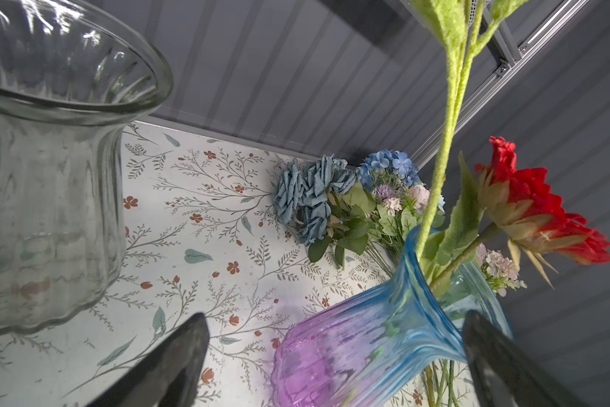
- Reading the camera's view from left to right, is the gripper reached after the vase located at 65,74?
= yes
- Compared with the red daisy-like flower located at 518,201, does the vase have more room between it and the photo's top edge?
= no
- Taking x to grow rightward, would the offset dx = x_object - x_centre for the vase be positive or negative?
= negative
